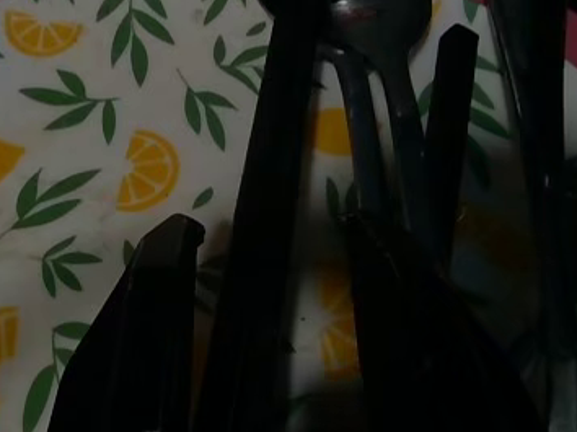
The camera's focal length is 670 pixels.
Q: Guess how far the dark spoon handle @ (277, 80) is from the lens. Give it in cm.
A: 14.1 centimeters.
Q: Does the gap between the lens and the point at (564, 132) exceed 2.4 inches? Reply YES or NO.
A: YES.
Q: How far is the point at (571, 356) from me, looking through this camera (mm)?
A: 127 millimeters.
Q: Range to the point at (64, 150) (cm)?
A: 14.7 centimeters.
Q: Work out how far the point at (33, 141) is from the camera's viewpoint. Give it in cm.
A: 14.7 centimeters.
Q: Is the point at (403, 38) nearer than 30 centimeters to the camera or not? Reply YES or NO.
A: YES.
